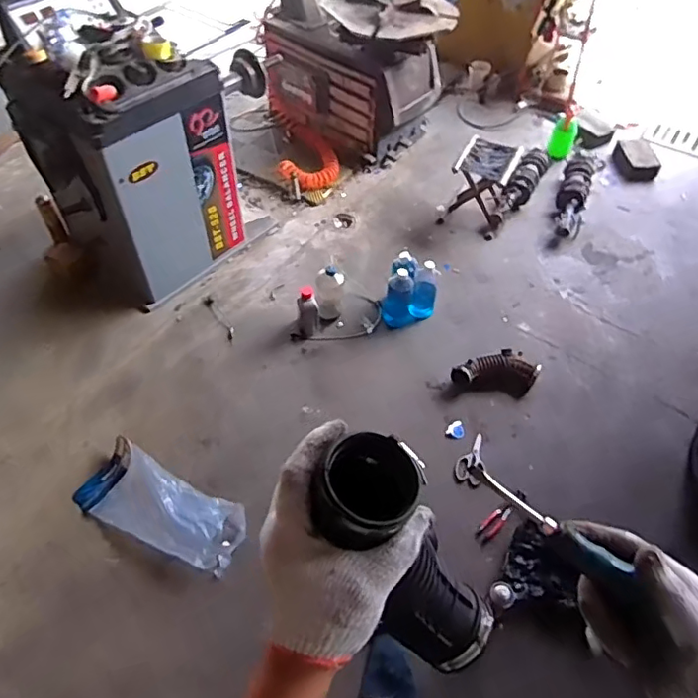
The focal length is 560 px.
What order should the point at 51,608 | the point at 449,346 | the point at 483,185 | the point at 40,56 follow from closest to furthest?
the point at 51,608
the point at 40,56
the point at 449,346
the point at 483,185

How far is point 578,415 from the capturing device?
6.378 feet

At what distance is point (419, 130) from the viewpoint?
2.76 m

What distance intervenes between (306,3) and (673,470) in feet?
7.92

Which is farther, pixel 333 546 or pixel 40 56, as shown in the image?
pixel 40 56

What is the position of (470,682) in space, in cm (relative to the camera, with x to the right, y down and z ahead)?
(32.7, 90.1, 152.0)

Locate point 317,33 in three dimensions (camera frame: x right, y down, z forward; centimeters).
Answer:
(-13.8, -140.3, 250.2)

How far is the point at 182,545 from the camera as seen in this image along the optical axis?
5.299ft

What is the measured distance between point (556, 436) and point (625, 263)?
0.94 m

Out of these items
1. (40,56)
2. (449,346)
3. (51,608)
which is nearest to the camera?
(51,608)

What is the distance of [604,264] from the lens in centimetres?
238.2

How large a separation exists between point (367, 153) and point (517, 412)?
140.7 cm

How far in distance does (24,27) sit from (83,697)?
6.367ft

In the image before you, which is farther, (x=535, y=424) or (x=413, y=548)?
(x=535, y=424)

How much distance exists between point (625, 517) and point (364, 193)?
1676mm

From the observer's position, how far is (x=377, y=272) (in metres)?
2.38

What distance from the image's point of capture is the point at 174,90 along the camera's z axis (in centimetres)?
178.6

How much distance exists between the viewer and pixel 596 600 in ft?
1.37

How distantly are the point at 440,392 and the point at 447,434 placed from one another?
0.16 m

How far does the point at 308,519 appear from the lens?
1.307ft

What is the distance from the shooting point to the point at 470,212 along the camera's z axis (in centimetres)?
243.9

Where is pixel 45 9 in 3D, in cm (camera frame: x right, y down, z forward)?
(-95.6, -107.1, 177.6)

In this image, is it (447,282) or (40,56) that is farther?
(447,282)
